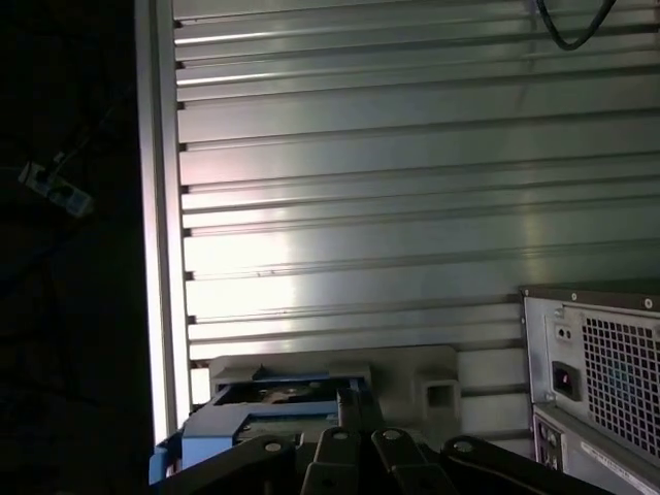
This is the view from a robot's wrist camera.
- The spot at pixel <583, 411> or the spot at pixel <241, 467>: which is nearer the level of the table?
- The spot at pixel <583, 411> is lower.
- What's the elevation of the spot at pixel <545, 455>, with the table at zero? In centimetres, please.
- It's 2.6 cm up.
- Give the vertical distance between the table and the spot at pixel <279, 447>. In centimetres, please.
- It's 26.0 cm up.
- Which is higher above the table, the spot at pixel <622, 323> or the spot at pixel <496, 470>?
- It's the spot at pixel <496, 470>.
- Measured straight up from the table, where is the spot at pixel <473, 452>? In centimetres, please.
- Its height is 26.0 cm.
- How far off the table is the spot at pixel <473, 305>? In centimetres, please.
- It's 0.0 cm up.
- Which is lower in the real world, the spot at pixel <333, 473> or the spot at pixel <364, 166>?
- The spot at pixel <364, 166> is lower.
